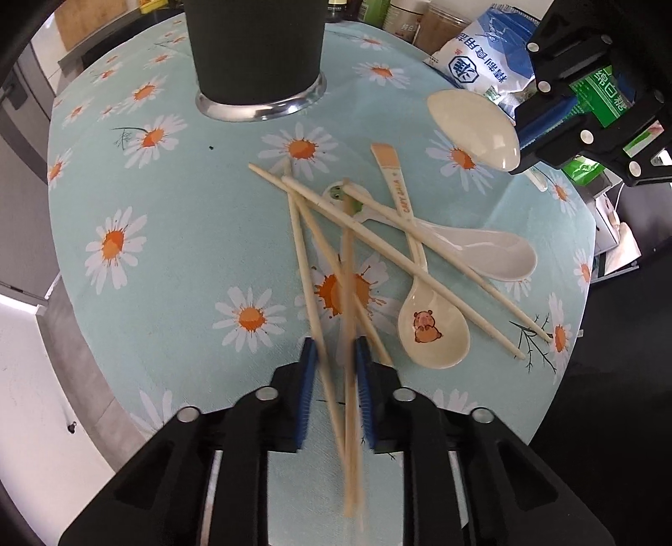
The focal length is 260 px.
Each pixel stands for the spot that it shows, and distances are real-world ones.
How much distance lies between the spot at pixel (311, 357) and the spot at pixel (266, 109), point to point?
Roughly 180 mm in a straight line.
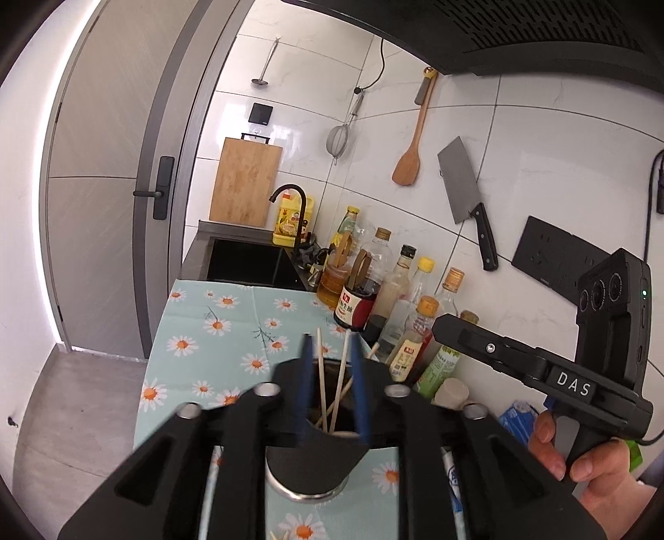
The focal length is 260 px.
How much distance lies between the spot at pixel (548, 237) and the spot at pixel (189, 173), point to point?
Roughly 1180 mm in a straight line.
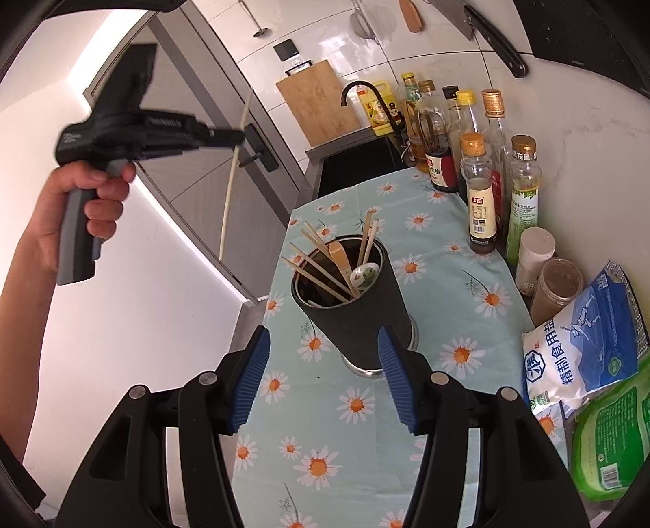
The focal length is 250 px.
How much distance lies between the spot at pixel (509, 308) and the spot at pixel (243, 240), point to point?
Roughly 1520 mm in a straight line.
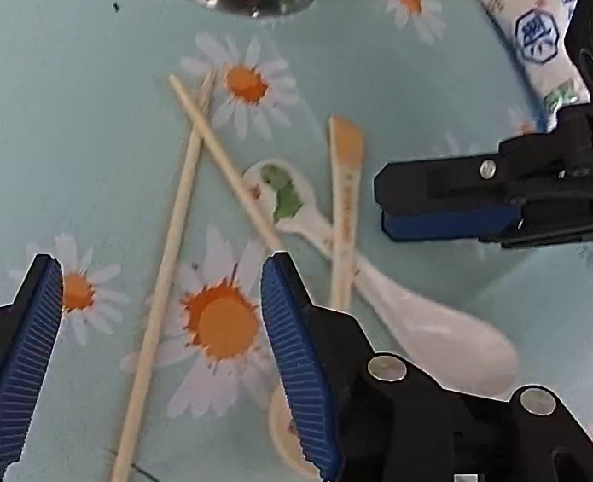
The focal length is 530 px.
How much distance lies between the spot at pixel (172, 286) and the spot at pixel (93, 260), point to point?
Roughly 29 mm in a straight line.
